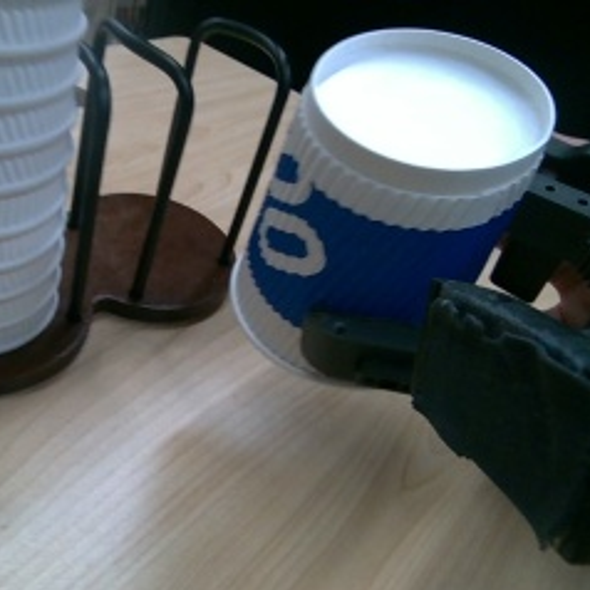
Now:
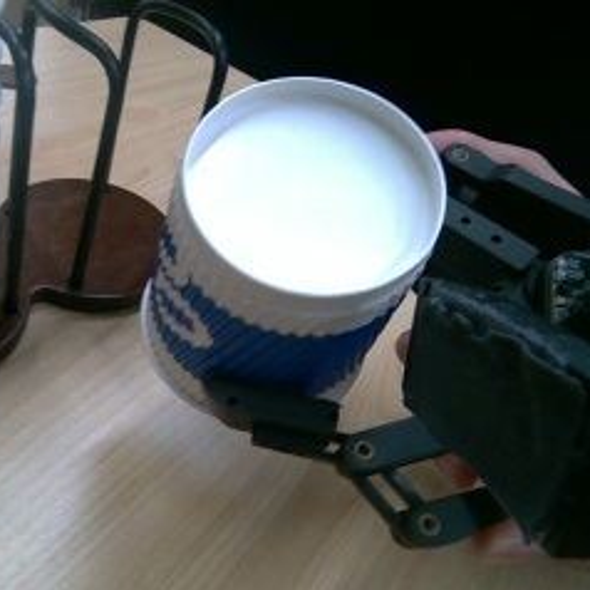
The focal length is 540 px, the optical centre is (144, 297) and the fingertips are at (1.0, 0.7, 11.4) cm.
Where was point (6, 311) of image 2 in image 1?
[70, 319]
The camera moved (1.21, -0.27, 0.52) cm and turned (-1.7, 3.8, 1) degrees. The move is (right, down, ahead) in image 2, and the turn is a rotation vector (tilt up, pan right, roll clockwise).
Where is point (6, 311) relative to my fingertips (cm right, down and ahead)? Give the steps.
Same point in image 1: (70, 319)
Lens distortion: small
Corrected for the turn = (70, 319) rotated by (1.7, -3.8, -1) degrees = (33, 305)
Disparity in x = 33 - 6 = 27 px
Pixels from centre = 33 - 144 = -111 px
Depth = (focal length · move right - pixels from centre · move ahead) / disparity = (540 · 1.21 - (-111) · 0.52) / 27 = (653.4 - (-57.72)) / 27 = 711.12 / 27 = 26.3 cm
Right of the camera = (x - centre x) · depth / focal length = (6 - 144) · 26.3 / 540 = -6.7 cm
Down from the camera = (y - centre y) · depth / focal length = (311 - 297) · 26.3 / 540 = 0.7 cm
Offset = (right, down, depth) - fingertips = (-6.7, 0.7, 26.3) - (1.0, 0.7, 11.4) = (-7.7, 0.0, 14.9) cm
Between the fingers? no
